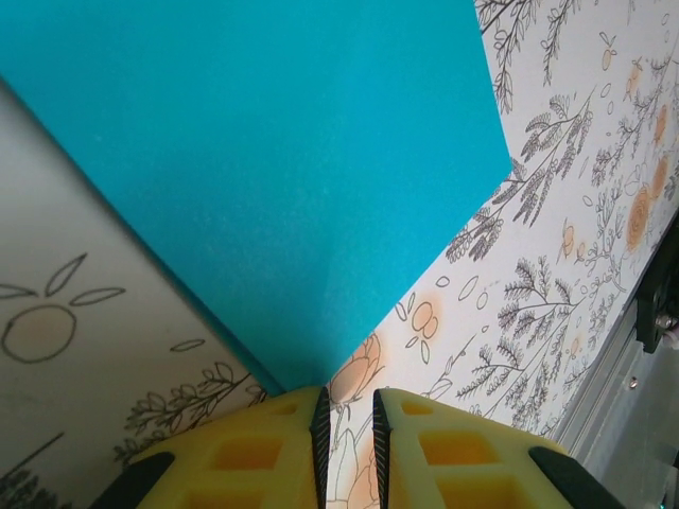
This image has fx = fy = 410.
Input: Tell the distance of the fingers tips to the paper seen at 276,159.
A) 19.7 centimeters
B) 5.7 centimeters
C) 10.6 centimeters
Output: B
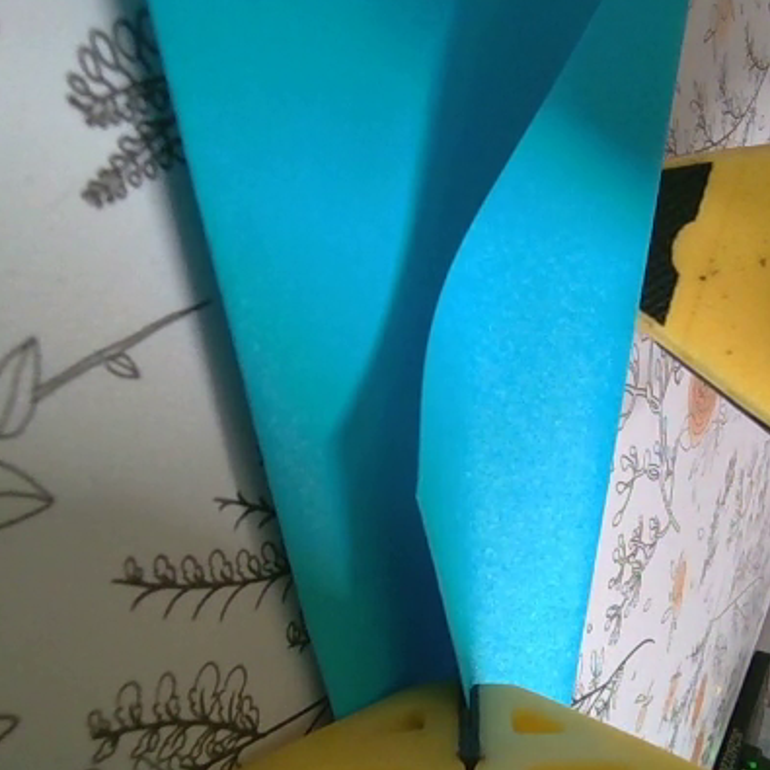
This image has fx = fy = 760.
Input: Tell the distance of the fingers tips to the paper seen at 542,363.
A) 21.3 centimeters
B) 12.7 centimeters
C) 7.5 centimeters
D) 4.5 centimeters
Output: D
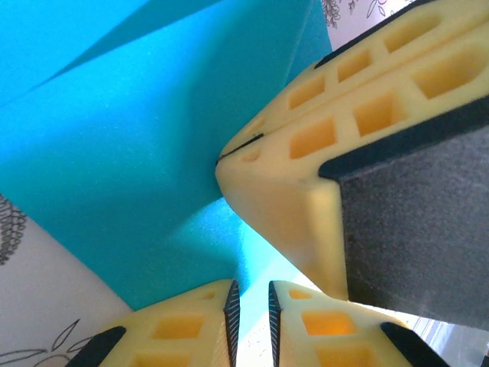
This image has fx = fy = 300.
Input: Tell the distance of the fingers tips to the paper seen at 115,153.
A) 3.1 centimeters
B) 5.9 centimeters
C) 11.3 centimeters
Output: B
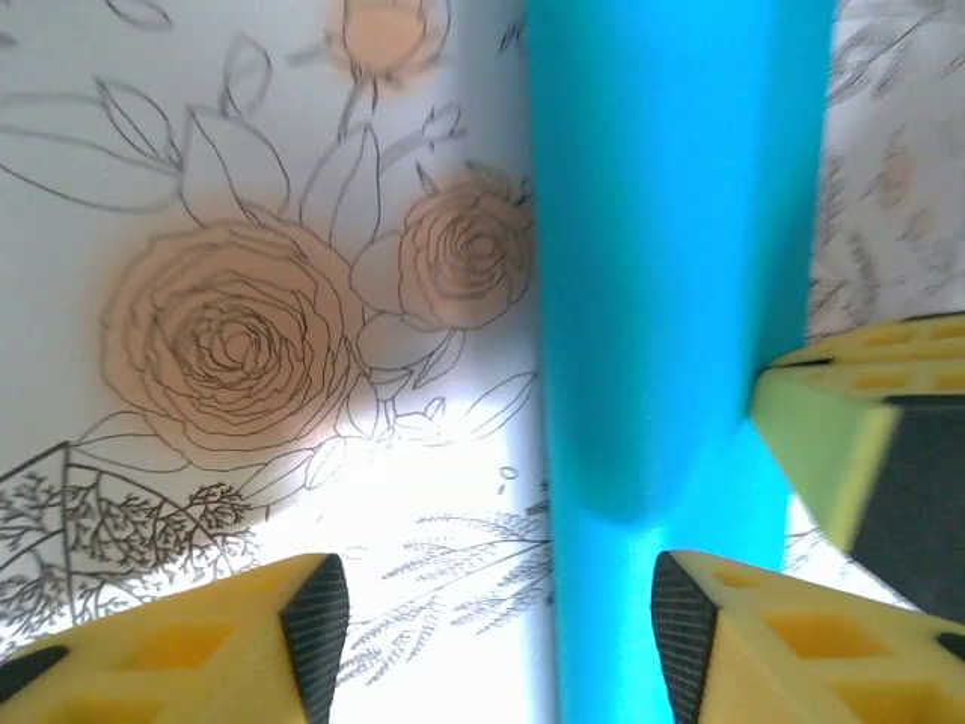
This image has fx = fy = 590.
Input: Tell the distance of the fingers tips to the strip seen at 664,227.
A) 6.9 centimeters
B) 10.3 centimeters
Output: A
